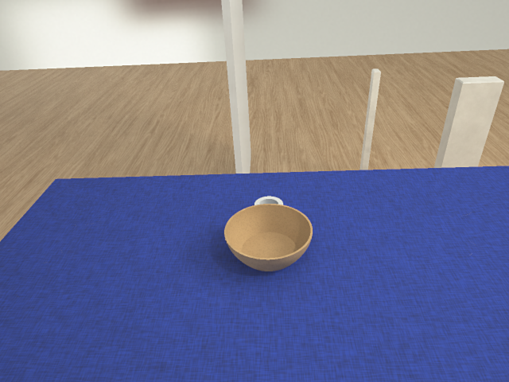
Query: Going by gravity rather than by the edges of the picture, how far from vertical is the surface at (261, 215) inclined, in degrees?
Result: 23°
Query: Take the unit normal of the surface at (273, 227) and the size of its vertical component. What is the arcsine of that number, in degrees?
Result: 36°
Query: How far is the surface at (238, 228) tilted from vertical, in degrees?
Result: 27°
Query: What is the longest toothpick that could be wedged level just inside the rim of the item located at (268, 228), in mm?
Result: 118 millimeters
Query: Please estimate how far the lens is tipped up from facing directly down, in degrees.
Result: 57°
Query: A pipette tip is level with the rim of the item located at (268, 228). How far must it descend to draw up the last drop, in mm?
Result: 39 millimeters
